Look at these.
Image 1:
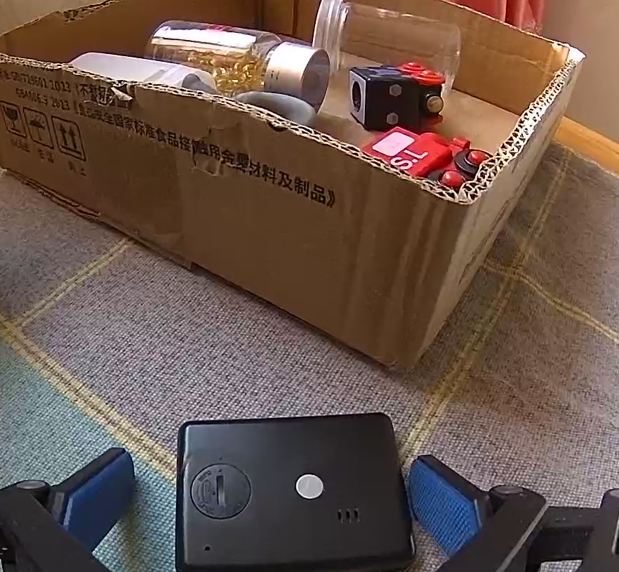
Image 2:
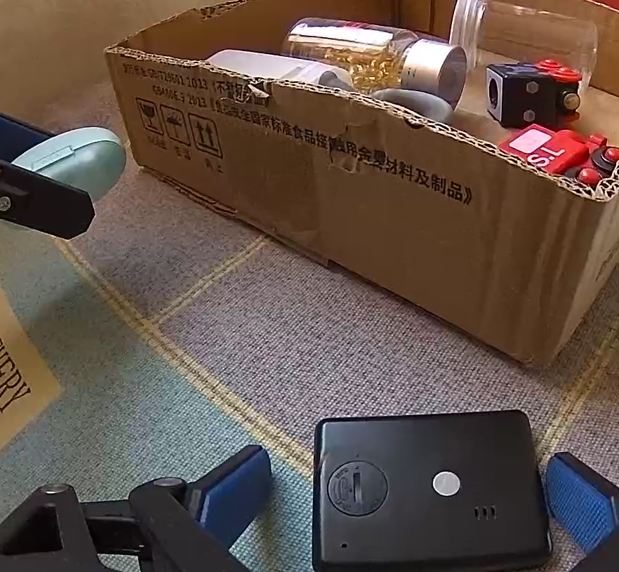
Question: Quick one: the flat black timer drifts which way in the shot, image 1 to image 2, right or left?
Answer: Right.

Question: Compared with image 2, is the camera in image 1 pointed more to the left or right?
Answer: Right.

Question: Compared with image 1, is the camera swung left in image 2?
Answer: Yes.

